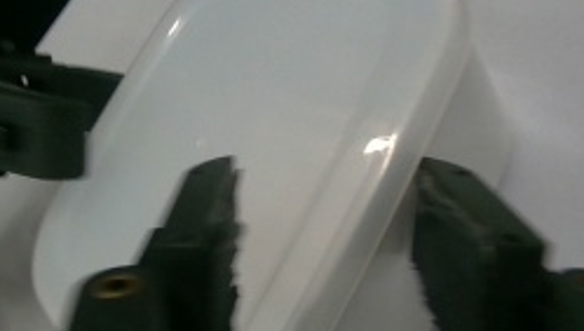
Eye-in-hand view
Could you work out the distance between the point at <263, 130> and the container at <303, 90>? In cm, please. roughly 1.4 cm
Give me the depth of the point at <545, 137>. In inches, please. 5.9 in or so.
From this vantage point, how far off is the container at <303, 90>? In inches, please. I'd say 4.8 in.
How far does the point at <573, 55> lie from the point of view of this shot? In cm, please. Approximately 15.5 cm.
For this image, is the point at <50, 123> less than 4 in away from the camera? No
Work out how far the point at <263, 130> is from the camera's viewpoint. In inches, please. It's roughly 4.9 in from the lens.
